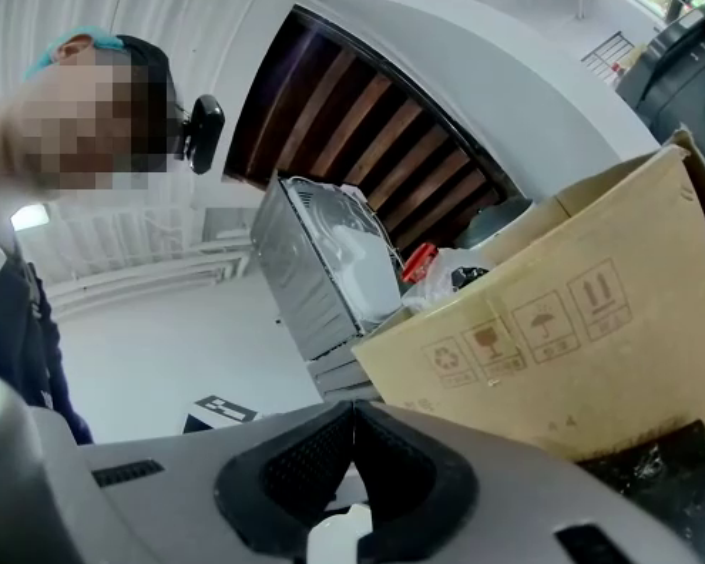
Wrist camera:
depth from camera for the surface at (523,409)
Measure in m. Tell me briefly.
The surface at (523,409) sits about 0.19 m away.
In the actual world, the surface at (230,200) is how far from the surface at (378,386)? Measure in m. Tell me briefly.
1.91 m or so.
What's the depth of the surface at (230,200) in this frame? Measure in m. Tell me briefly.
I'd estimate 1.64 m.
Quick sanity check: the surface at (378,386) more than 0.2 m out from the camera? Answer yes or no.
yes
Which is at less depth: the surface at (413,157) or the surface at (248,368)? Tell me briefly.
That's the surface at (413,157).
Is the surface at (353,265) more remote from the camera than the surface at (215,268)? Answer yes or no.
no
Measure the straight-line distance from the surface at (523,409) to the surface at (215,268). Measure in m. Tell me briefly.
Straight line: 2.63 m.
